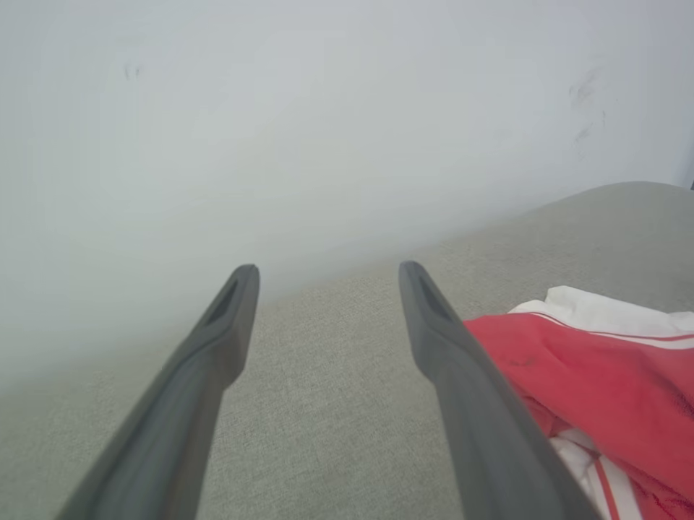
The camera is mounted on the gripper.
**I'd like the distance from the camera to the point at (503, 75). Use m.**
0.551 m or so.

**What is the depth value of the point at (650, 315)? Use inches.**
8.7 in from the camera.

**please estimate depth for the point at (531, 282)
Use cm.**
I'd say 36.4 cm.

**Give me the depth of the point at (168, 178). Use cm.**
I'd say 44.3 cm.

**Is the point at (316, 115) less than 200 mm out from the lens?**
no

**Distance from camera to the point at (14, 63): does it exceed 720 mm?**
no

